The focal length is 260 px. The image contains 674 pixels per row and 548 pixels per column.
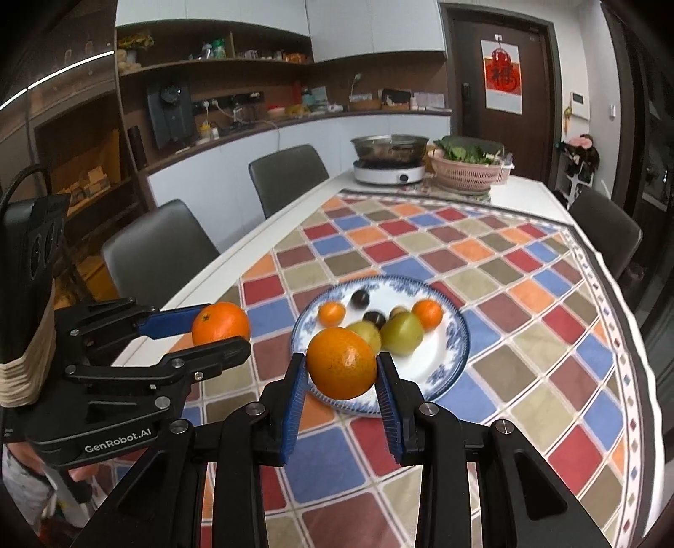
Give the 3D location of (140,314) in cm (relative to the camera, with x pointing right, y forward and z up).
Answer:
(-12.7, 12.9, -1.5)

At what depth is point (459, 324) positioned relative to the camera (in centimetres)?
29.7

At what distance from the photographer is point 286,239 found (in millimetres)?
553

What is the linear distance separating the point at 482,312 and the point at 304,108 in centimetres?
215.1

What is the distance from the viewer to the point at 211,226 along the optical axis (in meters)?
1.020

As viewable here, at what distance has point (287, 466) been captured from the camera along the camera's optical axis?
203 millimetres

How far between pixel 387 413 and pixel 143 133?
1501 millimetres

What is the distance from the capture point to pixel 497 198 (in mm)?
657

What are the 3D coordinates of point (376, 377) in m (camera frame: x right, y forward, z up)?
(0.016, 0.112, -0.039)

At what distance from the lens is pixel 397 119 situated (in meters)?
1.567

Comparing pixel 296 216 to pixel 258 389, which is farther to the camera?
pixel 296 216

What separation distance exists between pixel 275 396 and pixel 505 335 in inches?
12.24

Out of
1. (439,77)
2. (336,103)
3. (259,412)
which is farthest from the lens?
(336,103)

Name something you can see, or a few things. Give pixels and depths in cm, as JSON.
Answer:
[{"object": "checkered tablecloth", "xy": [527, 295], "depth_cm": 33.4}, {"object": "smaller orange", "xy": [341, 363], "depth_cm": 10.6}]

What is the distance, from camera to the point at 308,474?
0.195m

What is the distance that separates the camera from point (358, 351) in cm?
10.9

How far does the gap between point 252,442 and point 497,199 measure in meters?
0.830

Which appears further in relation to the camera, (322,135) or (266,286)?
(322,135)
